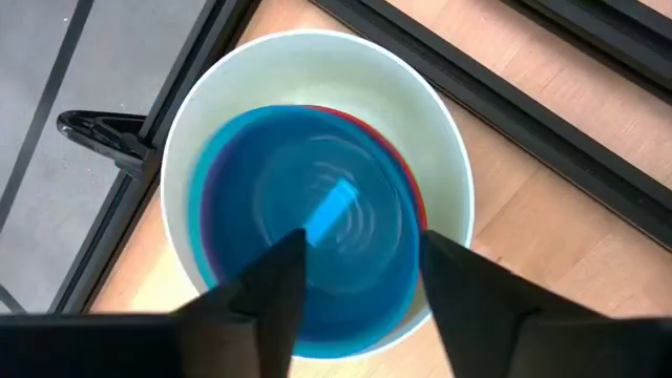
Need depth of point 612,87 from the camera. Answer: Around 17.5 centimetres
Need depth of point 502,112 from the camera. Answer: Around 18.4 centimetres
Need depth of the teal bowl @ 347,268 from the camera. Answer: Around 19.1 centimetres
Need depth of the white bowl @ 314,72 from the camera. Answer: Around 20.0 centimetres
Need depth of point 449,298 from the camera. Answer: Around 8.4 centimetres
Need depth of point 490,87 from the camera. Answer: Around 18.4 centimetres
